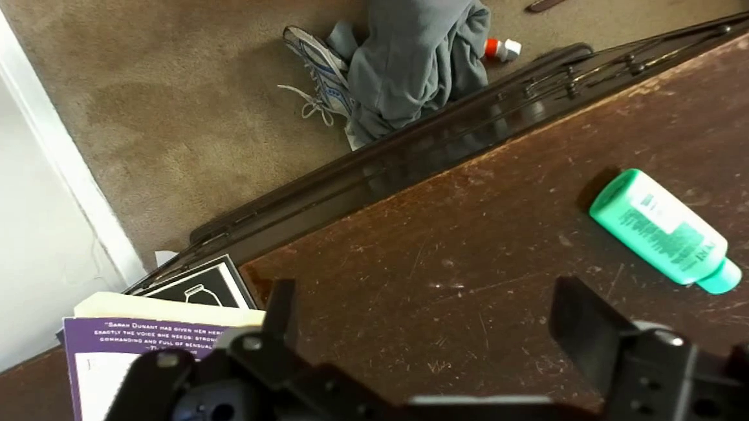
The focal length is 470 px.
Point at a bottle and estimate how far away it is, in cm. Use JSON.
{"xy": [659, 227], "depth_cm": 28.5}
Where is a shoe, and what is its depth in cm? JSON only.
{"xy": [325, 70], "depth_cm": 99.7}
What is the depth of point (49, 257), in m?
1.04
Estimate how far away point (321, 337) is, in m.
0.36
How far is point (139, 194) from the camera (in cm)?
126.3
